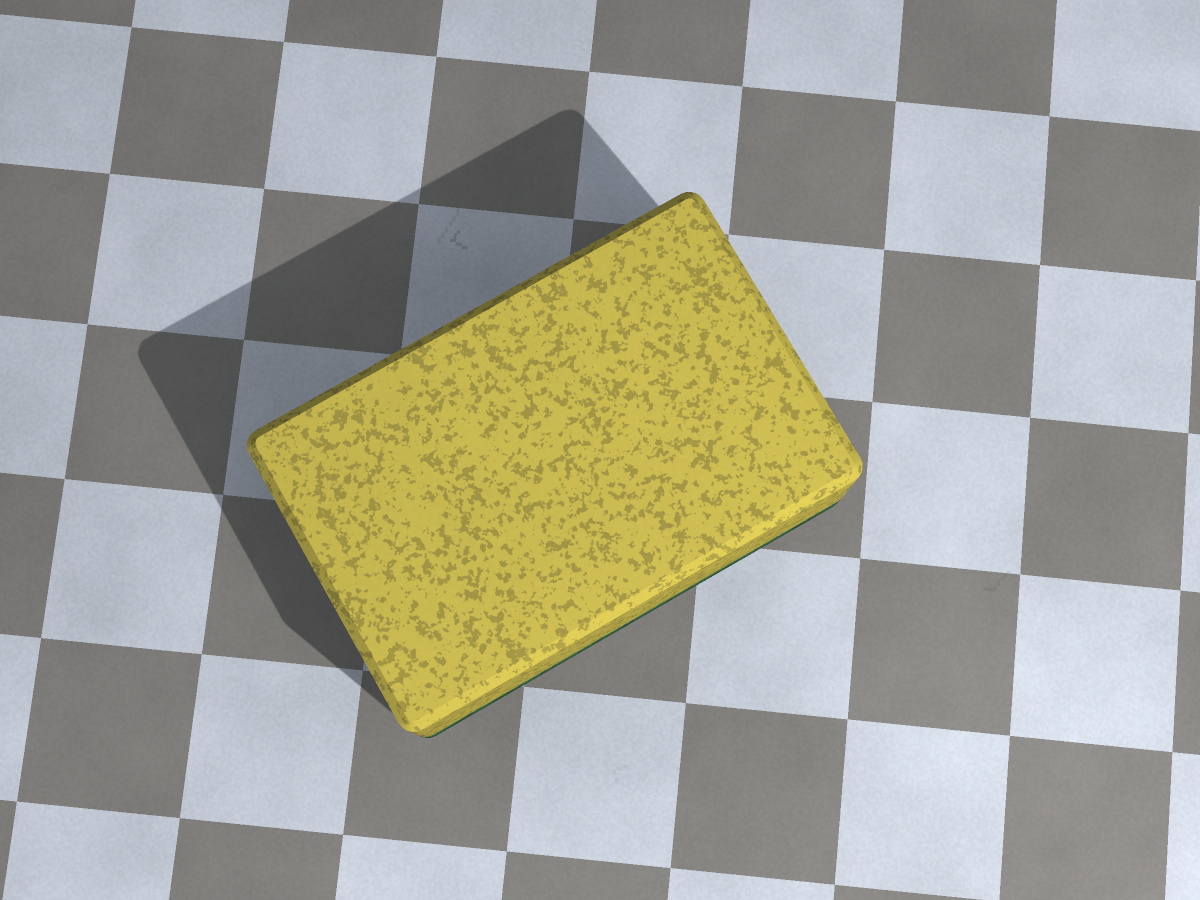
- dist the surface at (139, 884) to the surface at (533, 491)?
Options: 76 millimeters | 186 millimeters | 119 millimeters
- 119 millimeters
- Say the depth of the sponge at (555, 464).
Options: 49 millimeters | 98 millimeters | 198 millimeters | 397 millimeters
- 397 millimeters
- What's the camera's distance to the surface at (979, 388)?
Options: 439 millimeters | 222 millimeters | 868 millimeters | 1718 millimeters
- 439 millimeters
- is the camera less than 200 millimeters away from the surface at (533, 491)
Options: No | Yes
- No
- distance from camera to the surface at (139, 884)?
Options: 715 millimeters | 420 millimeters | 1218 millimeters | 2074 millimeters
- 420 millimeters
